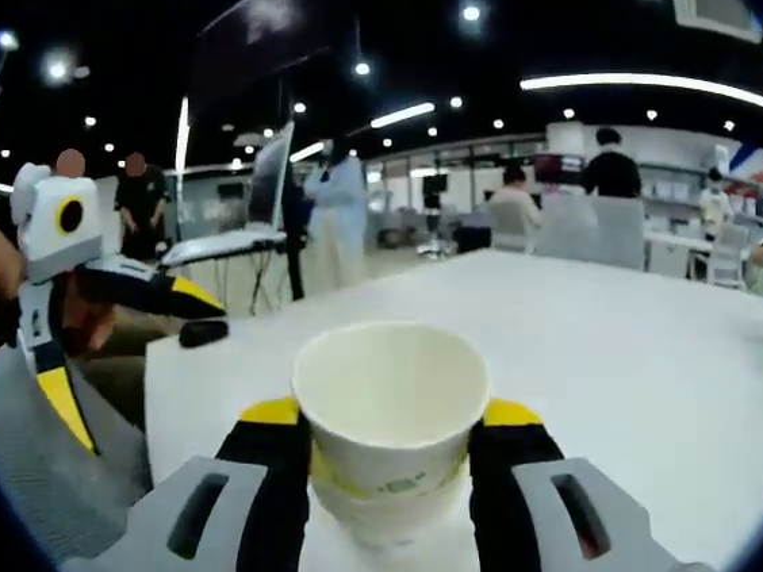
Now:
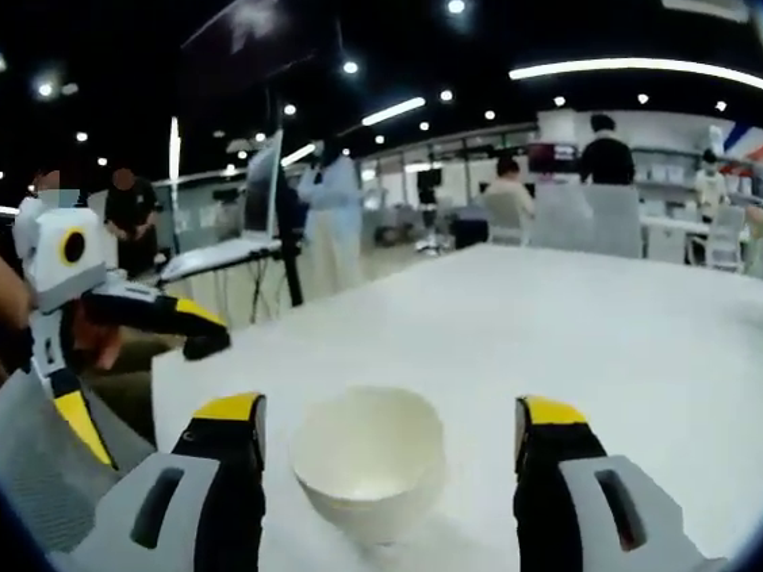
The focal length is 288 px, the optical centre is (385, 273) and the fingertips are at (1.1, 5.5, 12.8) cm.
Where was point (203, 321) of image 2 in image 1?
[201, 303]
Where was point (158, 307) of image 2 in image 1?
[155, 286]
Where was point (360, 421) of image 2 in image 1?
[371, 414]
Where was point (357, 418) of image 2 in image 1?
[368, 411]
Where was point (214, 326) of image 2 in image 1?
[212, 309]
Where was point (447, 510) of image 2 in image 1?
[451, 509]
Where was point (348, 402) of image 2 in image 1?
[357, 393]
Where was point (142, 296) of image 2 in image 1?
[138, 274]
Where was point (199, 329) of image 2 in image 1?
[196, 310]
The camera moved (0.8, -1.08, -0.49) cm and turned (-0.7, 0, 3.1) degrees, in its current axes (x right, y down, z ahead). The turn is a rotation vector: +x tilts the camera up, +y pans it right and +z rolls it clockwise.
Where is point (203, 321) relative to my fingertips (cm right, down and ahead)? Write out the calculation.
Match in image 1: (201, 303)
Lens distortion: too large to triangulate
Estimated depth ≈ 20.1 cm
Right of the camera ≈ -15.1 cm
Down from the camera ≈ 4.0 cm
Offset = (right, down, depth) - fingertips = (-15.1, 4.0, 20.1) - (1.1, 5.5, 12.8) = (-16.2, -1.5, 7.3) cm
Would closing now pinch that exact spot? no
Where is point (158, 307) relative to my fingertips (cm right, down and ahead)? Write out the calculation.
Match in image 1: (155, 286)
Lens distortion: too large to triangulate
Estimated depth ≈ 18.2 cm
Right of the camera ≈ -18.8 cm
Down from the camera ≈ 2.9 cm
Offset = (right, down, depth) - fingertips = (-18.8, 2.9, 18.2) - (1.1, 5.5, 12.8) = (-19.9, -2.6, 5.4) cm
Would closing now pinch that exact spot? no
